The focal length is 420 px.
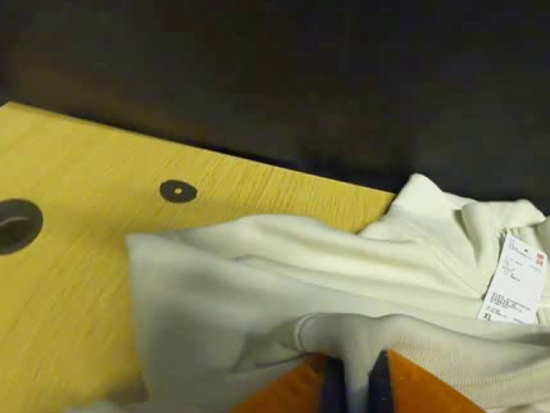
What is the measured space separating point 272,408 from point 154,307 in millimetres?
102

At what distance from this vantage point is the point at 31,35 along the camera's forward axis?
9.40 inches

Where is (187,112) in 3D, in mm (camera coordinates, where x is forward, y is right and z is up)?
(273, -62, 72)

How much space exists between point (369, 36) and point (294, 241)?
0.423ft

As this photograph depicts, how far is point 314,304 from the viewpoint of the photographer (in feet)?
0.622

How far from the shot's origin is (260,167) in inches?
11.46

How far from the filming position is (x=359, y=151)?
10.25 inches

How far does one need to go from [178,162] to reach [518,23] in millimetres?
235

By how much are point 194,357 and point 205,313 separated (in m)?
0.024

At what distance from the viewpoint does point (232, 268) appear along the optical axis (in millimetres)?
200

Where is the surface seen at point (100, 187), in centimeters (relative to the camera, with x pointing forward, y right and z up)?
(25.9, -11.8, 1.2)

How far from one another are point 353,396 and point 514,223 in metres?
0.211

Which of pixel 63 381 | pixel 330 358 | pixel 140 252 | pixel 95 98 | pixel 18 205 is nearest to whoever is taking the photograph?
pixel 330 358

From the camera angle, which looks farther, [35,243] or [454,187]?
[454,187]

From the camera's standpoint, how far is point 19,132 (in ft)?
0.963

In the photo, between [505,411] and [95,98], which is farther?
[95,98]

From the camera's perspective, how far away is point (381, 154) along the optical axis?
257mm

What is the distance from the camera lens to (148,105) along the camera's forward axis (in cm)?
27.7

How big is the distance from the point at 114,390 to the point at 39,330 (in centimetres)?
5.2

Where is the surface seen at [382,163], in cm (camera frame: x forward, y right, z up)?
(26.5, 7.1, 3.2)

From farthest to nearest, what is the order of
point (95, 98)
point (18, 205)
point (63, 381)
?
point (95, 98)
point (18, 205)
point (63, 381)

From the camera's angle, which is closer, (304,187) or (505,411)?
(505,411)

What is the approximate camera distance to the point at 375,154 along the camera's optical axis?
25.9 cm
